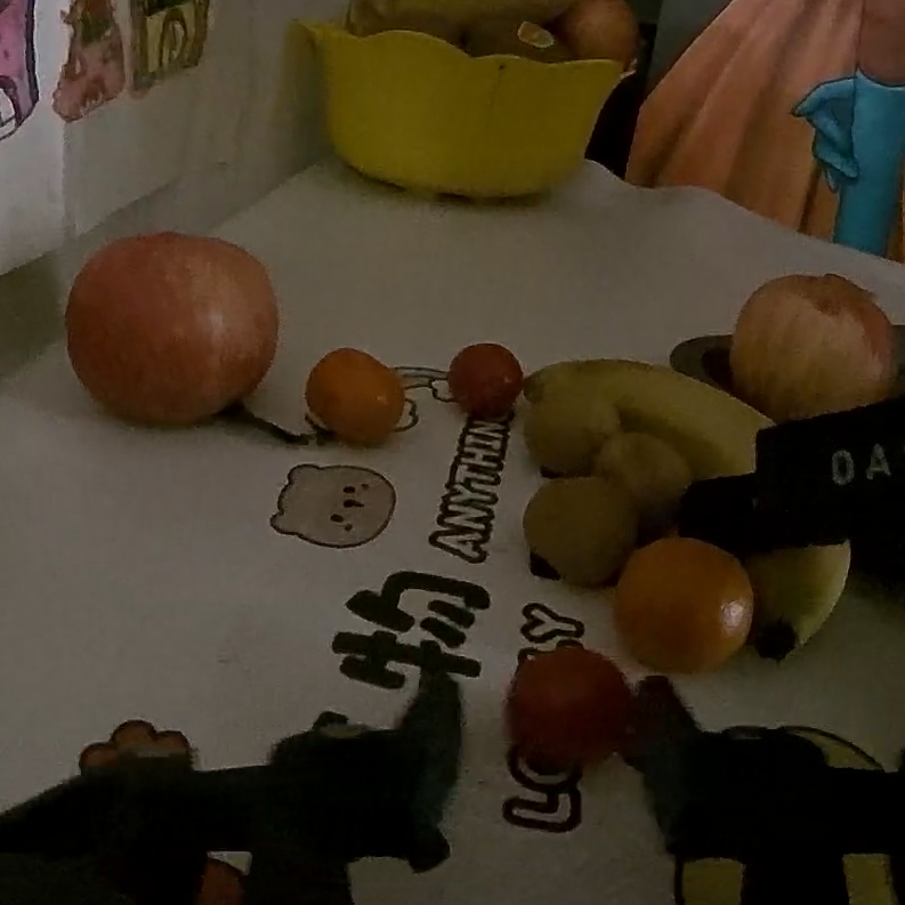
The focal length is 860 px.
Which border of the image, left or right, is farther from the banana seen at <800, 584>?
left
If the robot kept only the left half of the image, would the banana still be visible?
no
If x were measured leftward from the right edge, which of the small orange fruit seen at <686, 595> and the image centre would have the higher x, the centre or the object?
the centre
